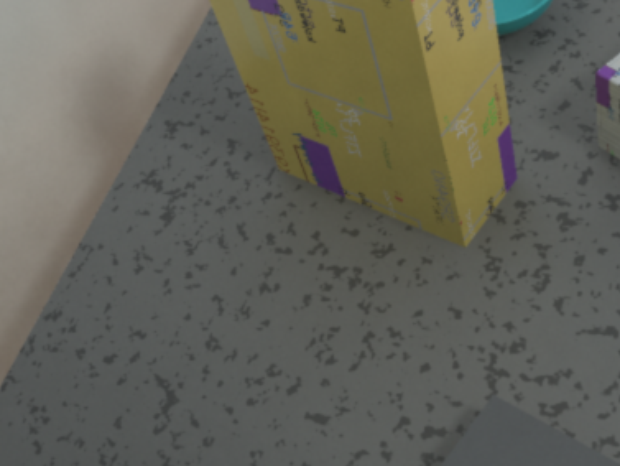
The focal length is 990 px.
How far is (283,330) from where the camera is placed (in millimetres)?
644

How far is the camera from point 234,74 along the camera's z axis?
812mm

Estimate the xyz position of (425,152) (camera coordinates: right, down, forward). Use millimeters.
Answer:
(68, -48, 590)

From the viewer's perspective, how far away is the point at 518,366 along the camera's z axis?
0.588 metres

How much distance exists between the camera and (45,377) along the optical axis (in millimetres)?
668

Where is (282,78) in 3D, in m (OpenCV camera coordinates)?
(-0.018, -0.098, 0.627)

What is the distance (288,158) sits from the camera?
709 mm

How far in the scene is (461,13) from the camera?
1.753ft

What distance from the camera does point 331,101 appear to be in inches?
24.07

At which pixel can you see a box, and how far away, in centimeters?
[364, 45], 54.5 centimeters

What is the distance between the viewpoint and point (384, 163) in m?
0.630
